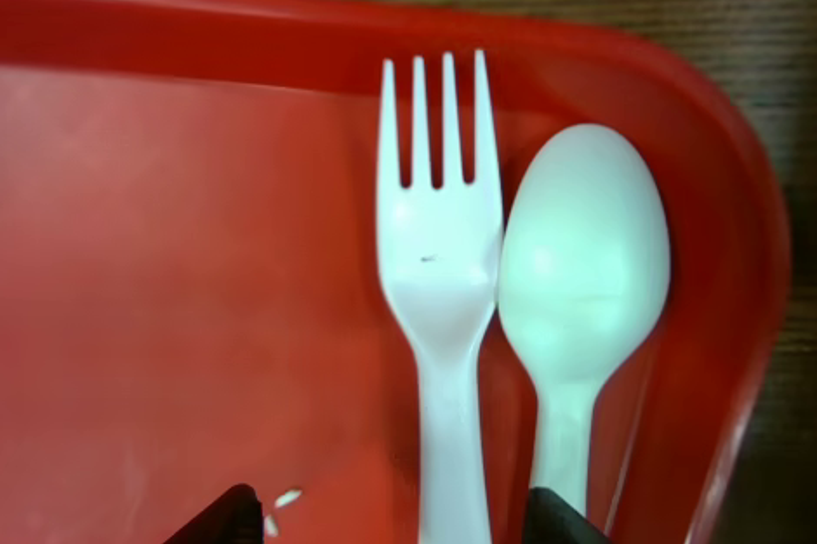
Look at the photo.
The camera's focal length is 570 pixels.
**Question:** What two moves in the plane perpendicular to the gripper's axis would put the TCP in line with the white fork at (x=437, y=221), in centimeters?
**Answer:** right 0.9cm / up 4.1cm

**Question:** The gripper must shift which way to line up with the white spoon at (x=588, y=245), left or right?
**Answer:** right

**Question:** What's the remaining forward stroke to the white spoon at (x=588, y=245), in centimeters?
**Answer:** 2.8cm

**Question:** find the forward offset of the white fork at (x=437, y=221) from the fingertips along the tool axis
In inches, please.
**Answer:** 1.3in

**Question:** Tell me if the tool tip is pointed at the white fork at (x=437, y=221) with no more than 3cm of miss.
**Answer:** no

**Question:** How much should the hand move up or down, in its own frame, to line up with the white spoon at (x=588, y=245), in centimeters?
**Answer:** up 3.8cm

